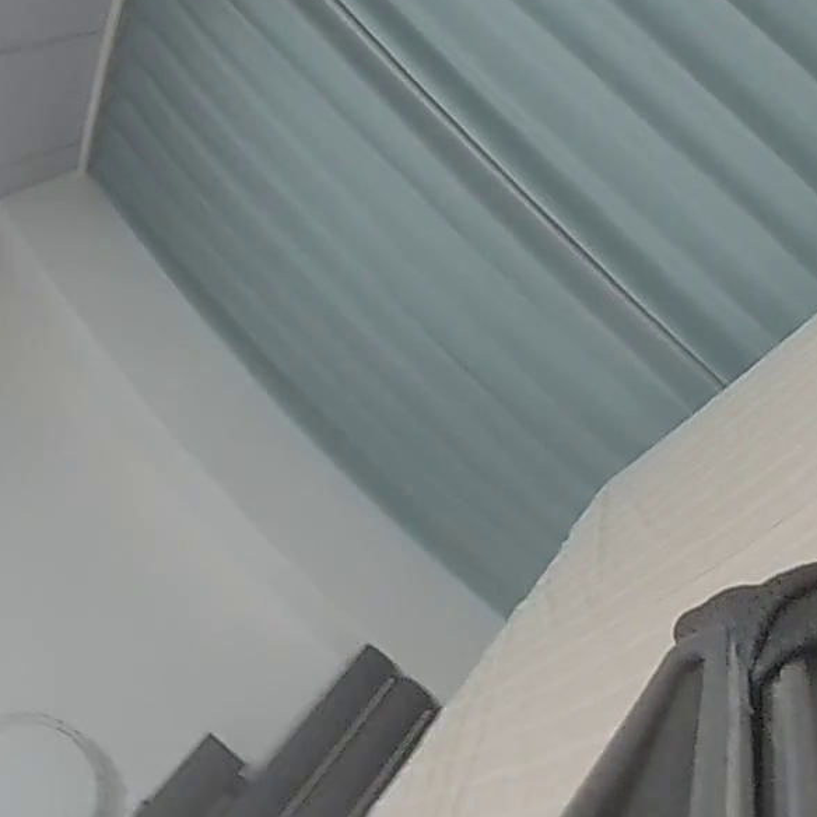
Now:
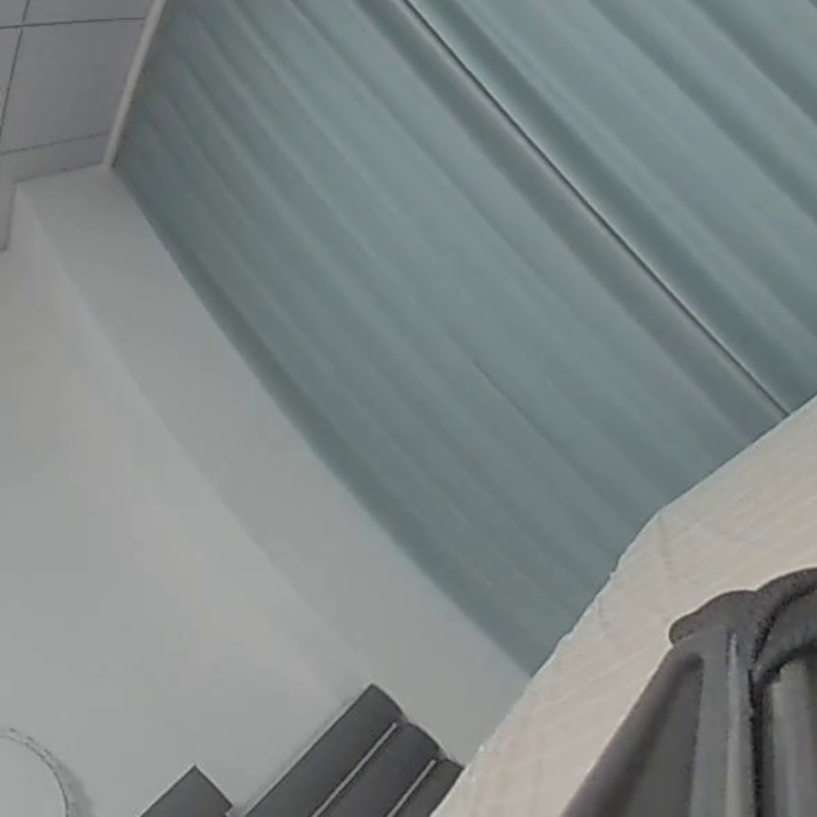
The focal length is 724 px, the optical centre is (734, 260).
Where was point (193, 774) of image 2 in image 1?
[209, 740]
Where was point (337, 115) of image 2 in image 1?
[291, 117]
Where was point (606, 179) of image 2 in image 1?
[544, 172]
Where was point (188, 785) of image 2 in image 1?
[205, 751]
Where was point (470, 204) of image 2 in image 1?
[422, 199]
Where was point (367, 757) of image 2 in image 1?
[367, 711]
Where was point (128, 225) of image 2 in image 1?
[107, 229]
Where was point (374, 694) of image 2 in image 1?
[370, 653]
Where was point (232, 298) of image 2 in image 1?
[213, 292]
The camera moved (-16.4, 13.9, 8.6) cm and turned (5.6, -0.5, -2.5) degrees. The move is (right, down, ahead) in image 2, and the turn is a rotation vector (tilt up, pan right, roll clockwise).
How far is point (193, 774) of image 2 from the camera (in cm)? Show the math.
Match in image 1: (209, 740)
Lens distortion: too large to triangulate
Depth by eye ≈ 153.6 cm
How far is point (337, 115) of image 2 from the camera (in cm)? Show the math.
Match in image 1: (291, 117)
Lens distortion: too large to triangulate
Depth by eye ≈ 211.1 cm
